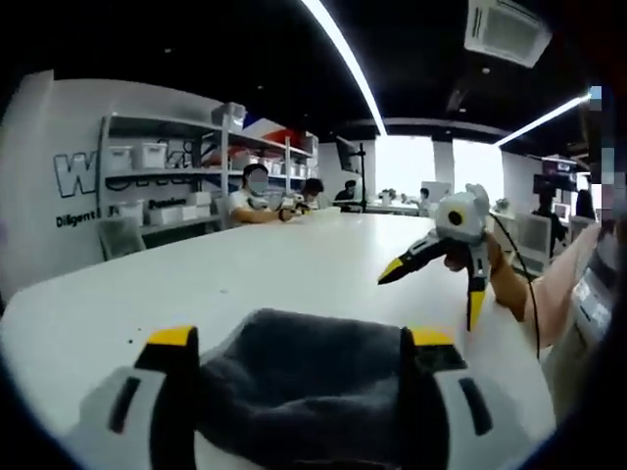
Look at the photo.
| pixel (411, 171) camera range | 16.1 feet |
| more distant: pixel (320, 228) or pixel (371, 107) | pixel (371, 107) |
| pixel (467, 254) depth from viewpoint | 0.8 feet |
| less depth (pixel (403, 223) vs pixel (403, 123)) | pixel (403, 223) |
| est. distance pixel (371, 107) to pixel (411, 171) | 8.2 feet |
